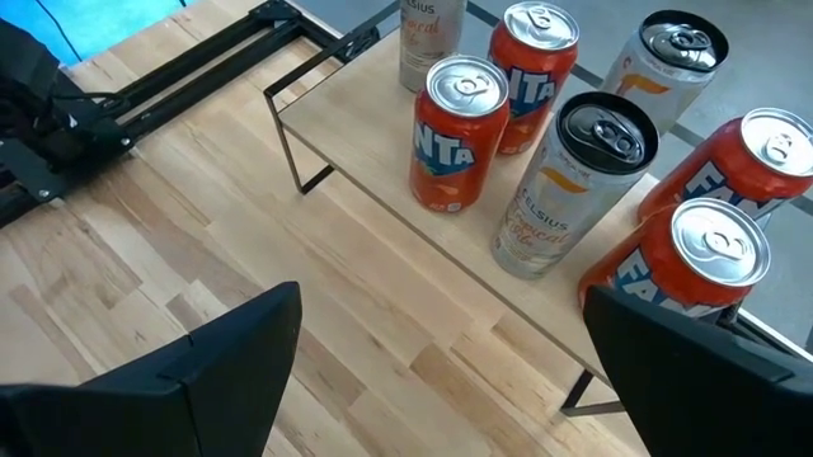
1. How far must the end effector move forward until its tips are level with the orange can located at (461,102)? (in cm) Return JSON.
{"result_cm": 18.0}
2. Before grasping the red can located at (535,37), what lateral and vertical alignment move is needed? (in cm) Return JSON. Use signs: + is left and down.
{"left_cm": -7.5, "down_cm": -8.1}
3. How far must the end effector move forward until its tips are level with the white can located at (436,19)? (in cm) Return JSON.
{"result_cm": 28.5}
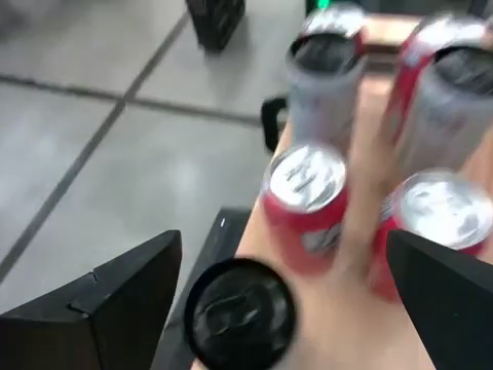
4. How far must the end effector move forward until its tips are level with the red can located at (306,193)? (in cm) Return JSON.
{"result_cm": 10.6}
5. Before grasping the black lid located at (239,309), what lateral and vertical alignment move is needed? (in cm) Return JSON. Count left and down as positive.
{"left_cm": 1.8, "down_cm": 4.8}
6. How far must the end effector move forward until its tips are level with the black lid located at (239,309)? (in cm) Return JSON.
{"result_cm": 2.6}
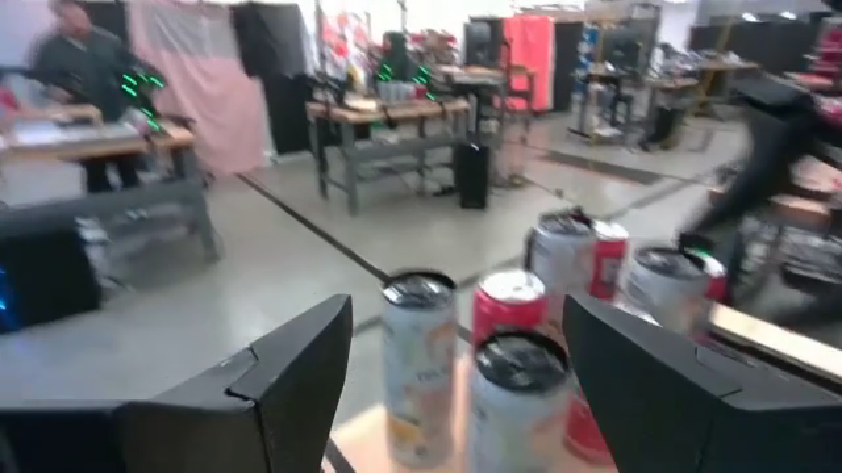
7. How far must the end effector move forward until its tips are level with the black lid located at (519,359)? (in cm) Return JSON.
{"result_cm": 10.4}
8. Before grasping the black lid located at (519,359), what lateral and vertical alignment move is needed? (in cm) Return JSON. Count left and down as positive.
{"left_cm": -4.3, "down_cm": 8.8}
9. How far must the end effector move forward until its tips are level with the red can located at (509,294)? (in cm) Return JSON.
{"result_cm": 22.7}
